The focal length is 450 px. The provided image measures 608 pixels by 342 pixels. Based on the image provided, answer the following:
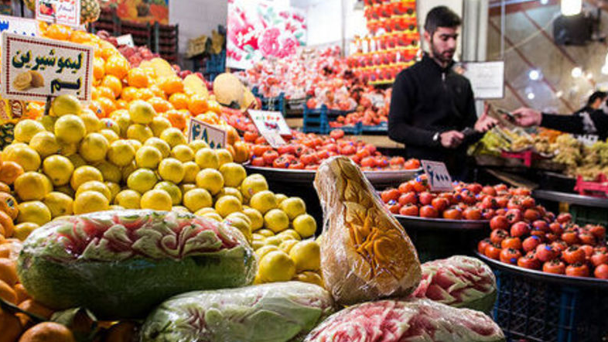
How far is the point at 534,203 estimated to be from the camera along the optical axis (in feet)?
8.65

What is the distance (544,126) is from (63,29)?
342cm

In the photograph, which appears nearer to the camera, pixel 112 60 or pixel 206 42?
pixel 112 60

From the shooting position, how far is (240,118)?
12.1 ft

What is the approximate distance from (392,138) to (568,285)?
6.11 ft

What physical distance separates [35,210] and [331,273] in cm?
94

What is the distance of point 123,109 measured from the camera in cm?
239

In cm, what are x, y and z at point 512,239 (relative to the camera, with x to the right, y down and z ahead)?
(105, 35, 221)

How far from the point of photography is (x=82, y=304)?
91 cm

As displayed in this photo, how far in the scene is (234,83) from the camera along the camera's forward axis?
462cm

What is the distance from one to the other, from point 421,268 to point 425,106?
258 cm

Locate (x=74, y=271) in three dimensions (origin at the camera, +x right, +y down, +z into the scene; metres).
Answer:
(-0.43, 0.19, 0.88)

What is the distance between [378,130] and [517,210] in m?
2.88

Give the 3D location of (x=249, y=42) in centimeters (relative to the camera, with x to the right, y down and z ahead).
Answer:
(-75, -179, 622)

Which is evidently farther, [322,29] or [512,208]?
[322,29]

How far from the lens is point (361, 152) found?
319 cm

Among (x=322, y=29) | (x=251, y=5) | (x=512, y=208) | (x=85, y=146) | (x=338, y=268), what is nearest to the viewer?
(x=338, y=268)

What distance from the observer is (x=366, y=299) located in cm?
104

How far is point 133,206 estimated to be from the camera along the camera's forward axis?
5.10 ft

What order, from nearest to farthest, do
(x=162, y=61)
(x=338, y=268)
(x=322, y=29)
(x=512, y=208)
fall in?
(x=338, y=268)
(x=512, y=208)
(x=162, y=61)
(x=322, y=29)

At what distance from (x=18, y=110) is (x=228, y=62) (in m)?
4.17

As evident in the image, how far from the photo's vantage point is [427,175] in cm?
250

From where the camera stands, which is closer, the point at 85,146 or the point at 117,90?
the point at 85,146
